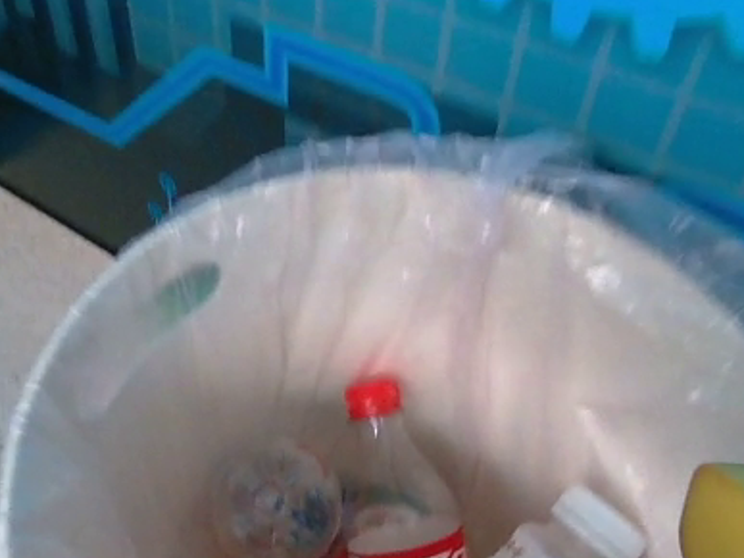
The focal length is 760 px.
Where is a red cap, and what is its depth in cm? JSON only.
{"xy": [373, 395], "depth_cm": 41.1}
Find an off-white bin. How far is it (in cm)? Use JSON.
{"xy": [560, 351], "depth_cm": 35.0}
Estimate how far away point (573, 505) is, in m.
0.34
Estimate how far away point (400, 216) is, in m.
0.35
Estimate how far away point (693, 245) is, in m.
0.30
